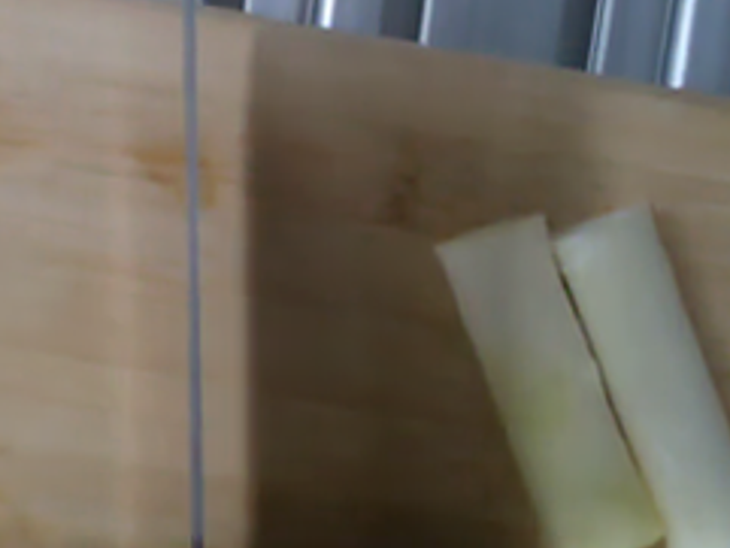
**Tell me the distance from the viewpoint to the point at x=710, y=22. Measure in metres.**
0.310 metres

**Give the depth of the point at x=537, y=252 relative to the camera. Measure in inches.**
11.3 inches

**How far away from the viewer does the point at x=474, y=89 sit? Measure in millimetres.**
292 millimetres

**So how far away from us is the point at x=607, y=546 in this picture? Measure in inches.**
11.4 inches

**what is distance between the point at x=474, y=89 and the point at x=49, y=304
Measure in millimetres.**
101 millimetres

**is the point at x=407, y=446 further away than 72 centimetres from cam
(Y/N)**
N

